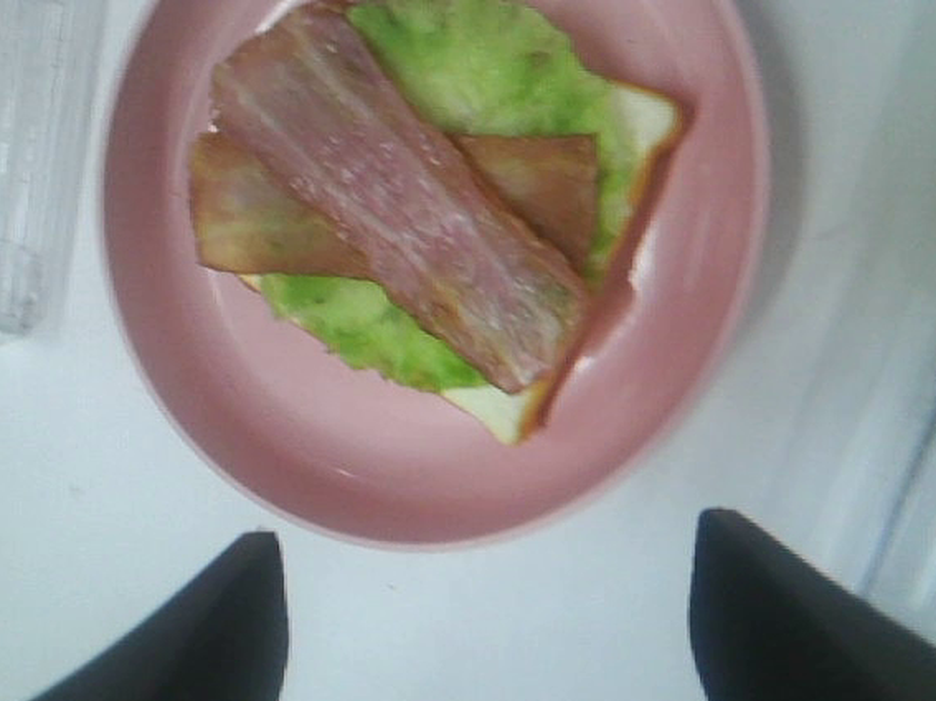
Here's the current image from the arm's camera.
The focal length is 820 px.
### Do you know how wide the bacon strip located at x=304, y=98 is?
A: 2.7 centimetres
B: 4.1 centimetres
B

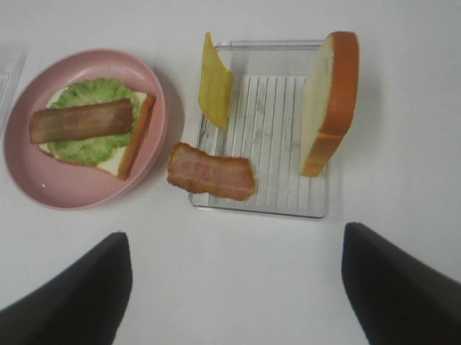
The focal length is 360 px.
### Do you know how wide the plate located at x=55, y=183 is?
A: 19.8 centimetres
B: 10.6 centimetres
A

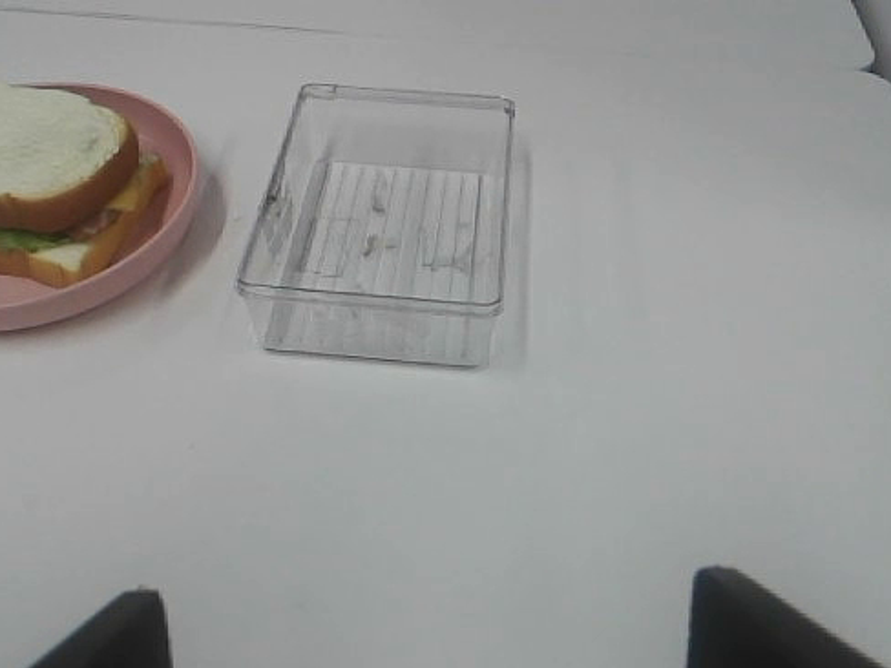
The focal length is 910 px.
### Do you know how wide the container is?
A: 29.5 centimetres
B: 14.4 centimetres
B

